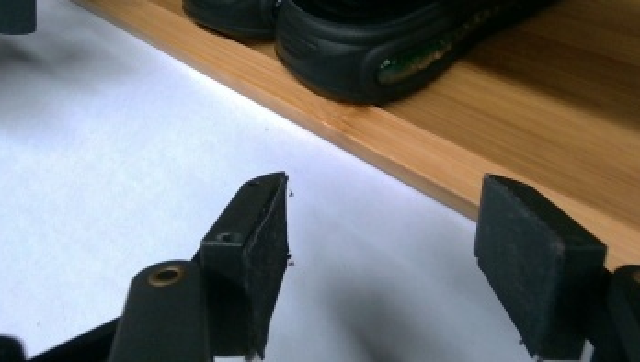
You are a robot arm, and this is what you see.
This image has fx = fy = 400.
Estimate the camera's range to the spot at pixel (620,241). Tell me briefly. In camera coordinates, the spot at pixel (620,241) has a depth of 116 millimeters.
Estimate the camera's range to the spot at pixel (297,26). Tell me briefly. In camera coordinates, the spot at pixel (297,26) has a depth of 156 millimeters.
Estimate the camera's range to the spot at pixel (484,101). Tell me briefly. In camera coordinates, the spot at pixel (484,101) has a depth of 161 millimeters.
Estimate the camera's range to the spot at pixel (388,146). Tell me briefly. In camera coordinates, the spot at pixel (388,146) has a depth of 148 millimeters.
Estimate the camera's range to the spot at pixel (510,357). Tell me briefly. In camera coordinates, the spot at pixel (510,357) has a depth of 111 millimeters.
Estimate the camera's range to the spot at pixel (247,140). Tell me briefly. In camera coordinates, the spot at pixel (247,140) has a depth of 172 millimeters.
